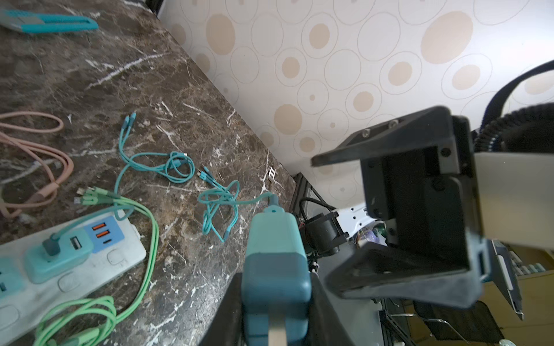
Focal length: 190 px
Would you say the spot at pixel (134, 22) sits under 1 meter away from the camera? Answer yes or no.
Yes

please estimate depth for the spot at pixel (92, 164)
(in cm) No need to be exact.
Estimated at 29 centimeters.

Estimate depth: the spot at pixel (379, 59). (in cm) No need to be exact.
Estimated at 55 centimeters.

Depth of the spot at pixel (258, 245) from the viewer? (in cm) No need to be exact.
Its depth is about 9 centimeters.

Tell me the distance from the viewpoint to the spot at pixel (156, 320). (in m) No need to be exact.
Its depth is about 0.26 meters.

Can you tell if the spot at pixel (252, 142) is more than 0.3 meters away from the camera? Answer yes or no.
Yes

